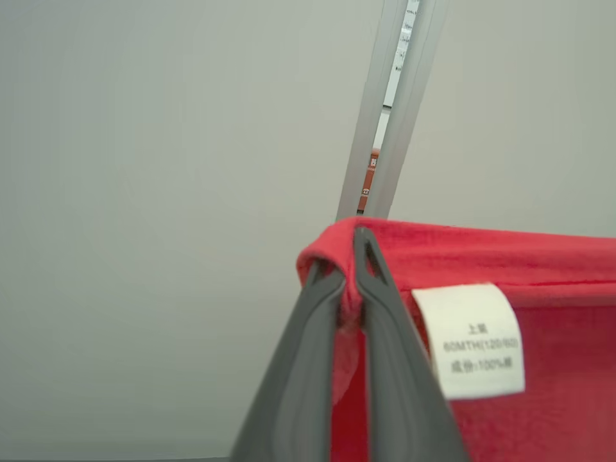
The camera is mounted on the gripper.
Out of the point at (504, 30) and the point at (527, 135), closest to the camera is the point at (504, 30).
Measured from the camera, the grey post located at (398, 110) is 0.395 m away.
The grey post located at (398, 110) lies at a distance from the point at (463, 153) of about 0.122 m.
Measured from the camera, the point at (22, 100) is 0.382 m away.
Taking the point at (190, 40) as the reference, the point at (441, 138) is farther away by 0.062 m.
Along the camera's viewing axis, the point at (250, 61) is 0.368 m out.
